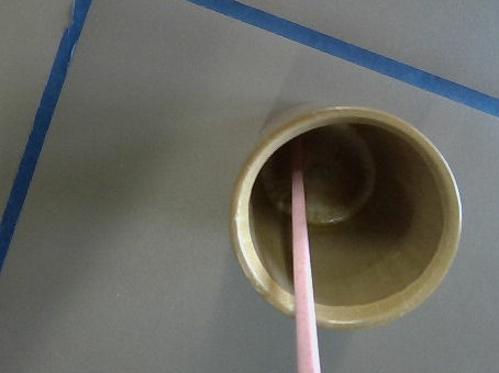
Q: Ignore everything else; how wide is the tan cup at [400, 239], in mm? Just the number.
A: 90
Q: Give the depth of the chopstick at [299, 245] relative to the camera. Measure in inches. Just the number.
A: 8
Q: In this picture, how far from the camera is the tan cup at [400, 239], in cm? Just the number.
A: 23
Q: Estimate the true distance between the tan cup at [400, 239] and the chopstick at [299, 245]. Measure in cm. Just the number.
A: 5
